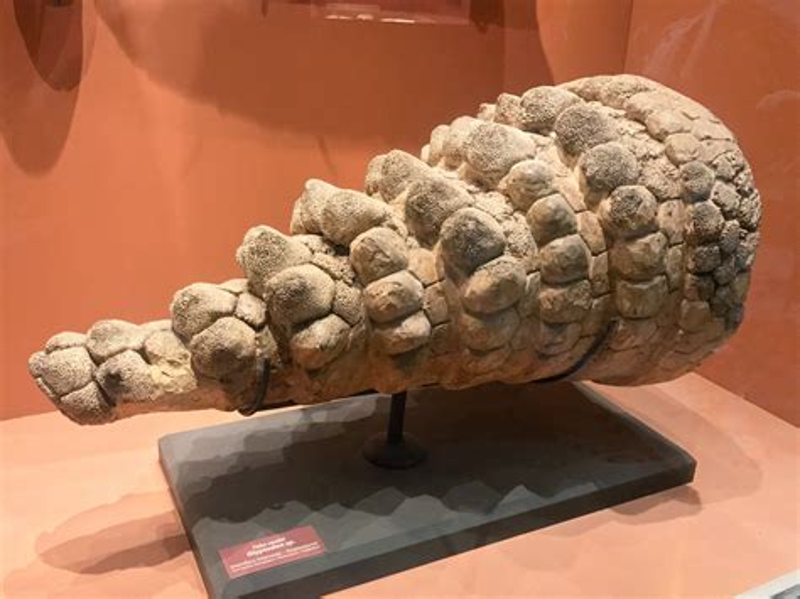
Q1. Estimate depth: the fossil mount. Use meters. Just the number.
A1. 1.4

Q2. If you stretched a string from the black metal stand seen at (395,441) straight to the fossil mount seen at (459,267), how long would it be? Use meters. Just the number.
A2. 0.3

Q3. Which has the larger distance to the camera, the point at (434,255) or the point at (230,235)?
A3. point at (230,235)

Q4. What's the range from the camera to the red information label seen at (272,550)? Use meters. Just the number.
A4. 1.4

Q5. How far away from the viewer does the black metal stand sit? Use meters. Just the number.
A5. 1.6

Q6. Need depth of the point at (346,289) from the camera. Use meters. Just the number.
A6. 1.4

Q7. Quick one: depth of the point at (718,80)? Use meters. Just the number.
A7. 1.9

